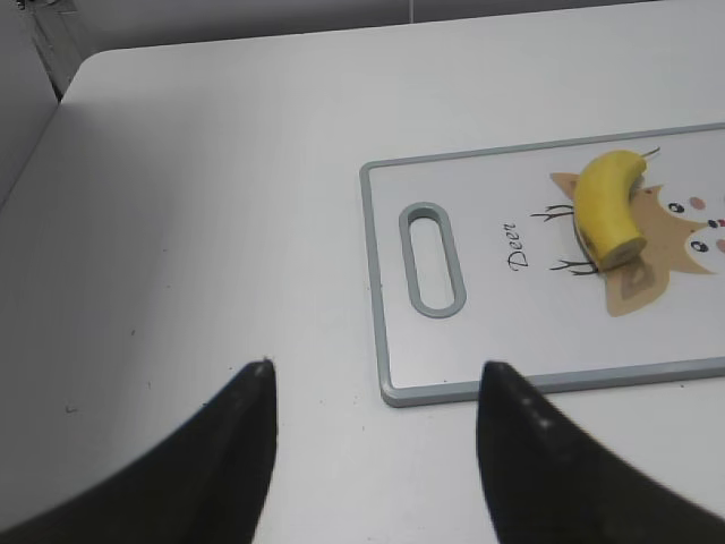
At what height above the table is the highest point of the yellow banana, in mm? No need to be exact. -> 33
